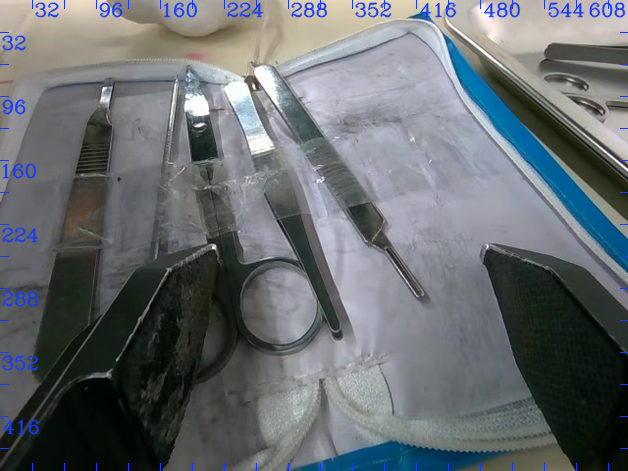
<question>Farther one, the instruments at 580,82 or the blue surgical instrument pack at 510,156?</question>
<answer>The farther one is the instruments.</answer>
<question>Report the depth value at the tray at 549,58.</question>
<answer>18 cm from the camera.</answer>
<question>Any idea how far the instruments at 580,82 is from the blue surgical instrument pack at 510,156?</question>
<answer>Just about 9 cm.</answer>
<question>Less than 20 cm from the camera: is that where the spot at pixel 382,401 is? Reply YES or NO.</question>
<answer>YES</answer>
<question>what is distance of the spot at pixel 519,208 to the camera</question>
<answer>The camera is 11 cm from the spot at pixel 519,208.</answer>
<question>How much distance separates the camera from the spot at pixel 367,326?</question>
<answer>The spot at pixel 367,326 sits about 9 cm away.</answer>
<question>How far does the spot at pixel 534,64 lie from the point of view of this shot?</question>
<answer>That's 18 cm.</answer>
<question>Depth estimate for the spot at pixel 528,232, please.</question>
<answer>Its depth is about 11 cm.</answer>
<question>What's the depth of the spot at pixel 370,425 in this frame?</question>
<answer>8 cm.</answer>
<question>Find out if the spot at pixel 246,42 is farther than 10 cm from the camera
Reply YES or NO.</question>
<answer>YES</answer>
